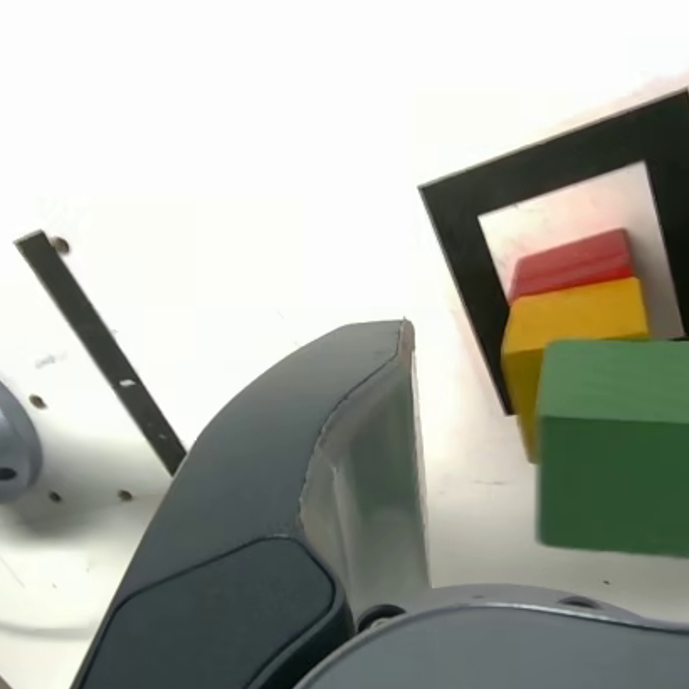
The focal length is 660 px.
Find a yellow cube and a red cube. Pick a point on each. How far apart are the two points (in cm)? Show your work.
Yellow cube: at (567, 328), depth ≈ 19.2 cm
Red cube: at (572, 262), depth ≈ 22.9 cm
Offset in the image plane ≈ 2.8 cm
Depth offset = 22.9 - 19.2 = 3.7 cm
Distance = √(offset in the image plane² + depth offset²) = √(2.8² + 3.7²) = 4.6 cm
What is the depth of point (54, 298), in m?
0.32
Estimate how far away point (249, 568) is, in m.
0.07
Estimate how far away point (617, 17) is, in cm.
20.7
